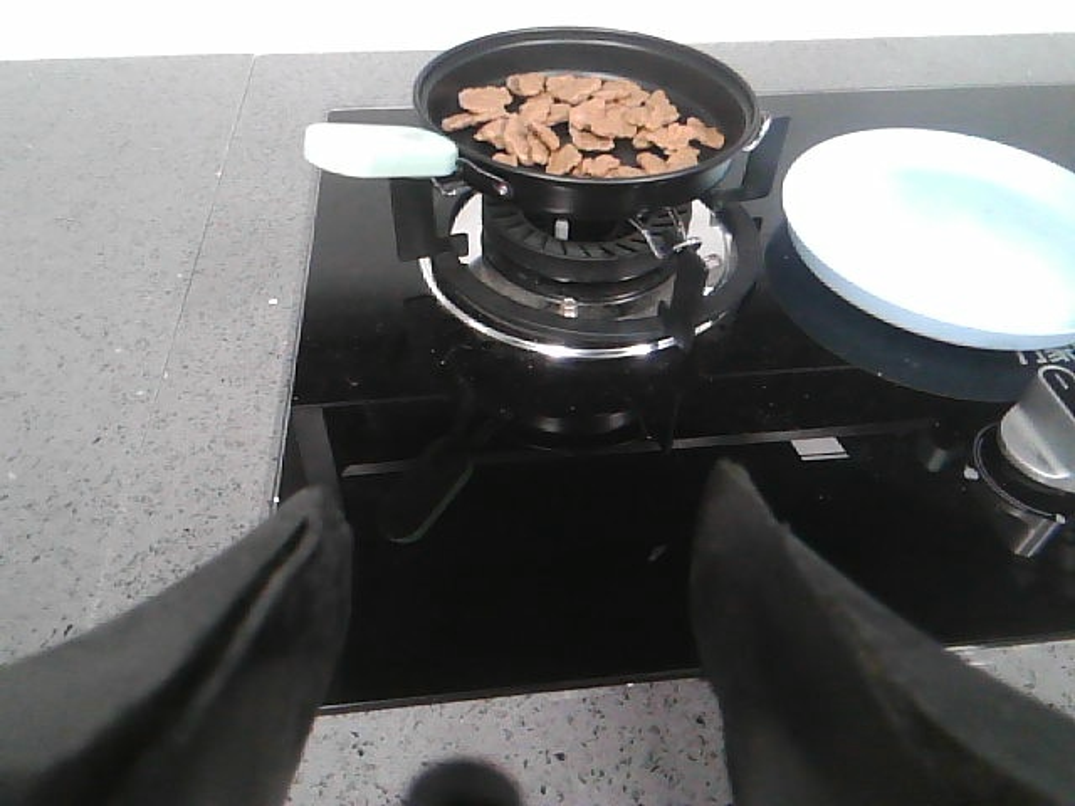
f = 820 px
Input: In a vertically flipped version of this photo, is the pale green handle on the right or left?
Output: left
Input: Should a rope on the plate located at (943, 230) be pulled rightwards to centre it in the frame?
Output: no
